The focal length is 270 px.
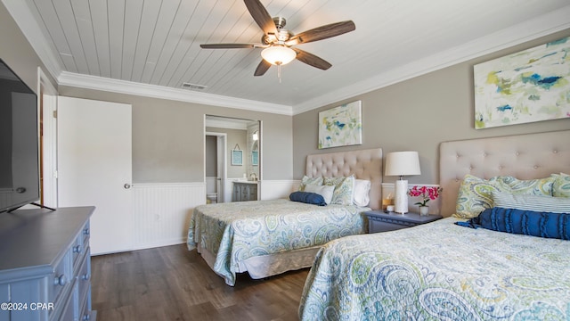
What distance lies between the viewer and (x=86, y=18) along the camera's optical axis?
232cm

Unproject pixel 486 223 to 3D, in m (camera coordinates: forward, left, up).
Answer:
(2.02, -1.49, -0.46)

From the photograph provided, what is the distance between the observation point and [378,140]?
377cm

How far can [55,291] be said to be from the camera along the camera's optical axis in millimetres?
928

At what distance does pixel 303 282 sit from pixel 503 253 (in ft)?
6.11

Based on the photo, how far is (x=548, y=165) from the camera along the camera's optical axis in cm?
227

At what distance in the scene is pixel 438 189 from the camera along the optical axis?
3014mm

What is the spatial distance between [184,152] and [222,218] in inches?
78.2

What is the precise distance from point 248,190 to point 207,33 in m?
3.84

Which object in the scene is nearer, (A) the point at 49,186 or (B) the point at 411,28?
(B) the point at 411,28

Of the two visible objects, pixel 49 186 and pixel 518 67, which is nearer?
pixel 518 67

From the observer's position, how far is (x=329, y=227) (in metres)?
3.22

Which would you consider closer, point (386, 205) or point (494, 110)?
point (494, 110)

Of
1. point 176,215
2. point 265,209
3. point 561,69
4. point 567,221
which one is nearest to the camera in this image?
point 567,221

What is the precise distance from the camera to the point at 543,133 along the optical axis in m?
2.33

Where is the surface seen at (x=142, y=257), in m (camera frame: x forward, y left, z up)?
(3.67, 1.91, -1.29)

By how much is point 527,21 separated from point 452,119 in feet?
3.28

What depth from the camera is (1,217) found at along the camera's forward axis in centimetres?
140

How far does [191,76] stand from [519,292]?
3.84 metres

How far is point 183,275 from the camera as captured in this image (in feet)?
9.84

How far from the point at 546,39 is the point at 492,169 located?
1173 millimetres

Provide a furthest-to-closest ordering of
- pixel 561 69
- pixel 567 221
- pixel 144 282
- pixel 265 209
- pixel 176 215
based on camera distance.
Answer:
pixel 176 215, pixel 265 209, pixel 144 282, pixel 561 69, pixel 567 221

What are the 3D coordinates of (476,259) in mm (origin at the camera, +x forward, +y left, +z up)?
(1318, -917, -476)
